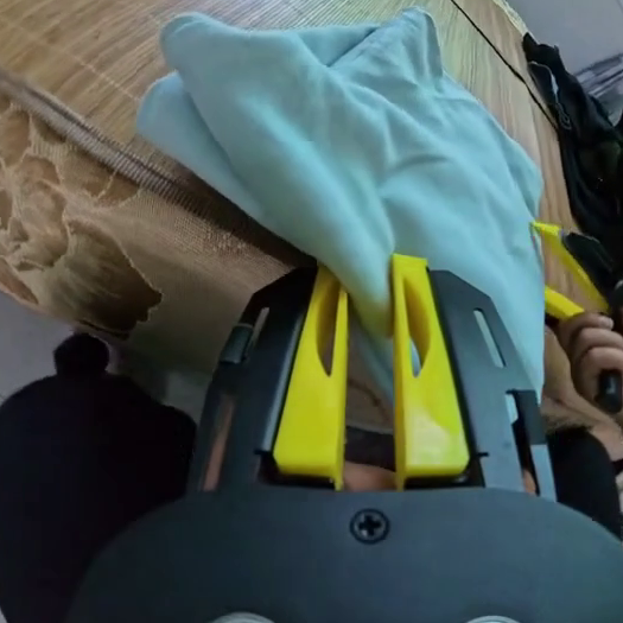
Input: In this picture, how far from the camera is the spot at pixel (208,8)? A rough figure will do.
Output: Approx. 32 cm.
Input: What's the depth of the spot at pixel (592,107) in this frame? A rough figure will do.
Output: Approx. 97 cm.
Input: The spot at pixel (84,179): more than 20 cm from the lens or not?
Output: Yes.
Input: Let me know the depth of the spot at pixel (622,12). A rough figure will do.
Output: Approx. 143 cm.
